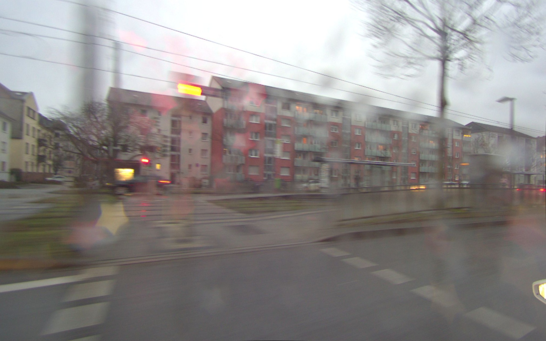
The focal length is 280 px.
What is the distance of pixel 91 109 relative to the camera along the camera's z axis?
16.4 ft

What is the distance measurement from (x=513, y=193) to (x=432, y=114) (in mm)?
5471

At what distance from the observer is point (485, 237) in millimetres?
7186

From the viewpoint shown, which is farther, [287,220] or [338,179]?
[338,179]

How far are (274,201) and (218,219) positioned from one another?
21.1ft

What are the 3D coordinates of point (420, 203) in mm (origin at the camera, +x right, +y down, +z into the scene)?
(4782, 987, 9193)

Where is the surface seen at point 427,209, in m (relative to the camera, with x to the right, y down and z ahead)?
(5.02, 1.18, 9.22)

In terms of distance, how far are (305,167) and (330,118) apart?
9871 mm

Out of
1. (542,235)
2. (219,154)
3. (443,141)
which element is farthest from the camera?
(219,154)

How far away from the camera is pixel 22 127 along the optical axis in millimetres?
50914

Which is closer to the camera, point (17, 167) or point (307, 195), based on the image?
point (307, 195)

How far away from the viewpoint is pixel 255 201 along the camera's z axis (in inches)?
537

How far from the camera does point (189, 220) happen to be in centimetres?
806

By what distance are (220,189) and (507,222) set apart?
48.7ft

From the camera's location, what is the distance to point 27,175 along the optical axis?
2103 inches

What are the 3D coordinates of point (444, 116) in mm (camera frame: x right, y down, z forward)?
(6257, -2007, 10332)

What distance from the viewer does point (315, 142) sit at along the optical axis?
51.1 m

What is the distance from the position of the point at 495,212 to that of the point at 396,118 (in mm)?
53300

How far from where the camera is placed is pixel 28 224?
659cm

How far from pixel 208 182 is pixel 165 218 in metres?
31.4

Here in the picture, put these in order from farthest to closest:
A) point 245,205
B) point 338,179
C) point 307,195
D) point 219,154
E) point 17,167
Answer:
1. point 17,167
2. point 219,154
3. point 338,179
4. point 307,195
5. point 245,205

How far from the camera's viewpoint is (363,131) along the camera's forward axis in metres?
54.9
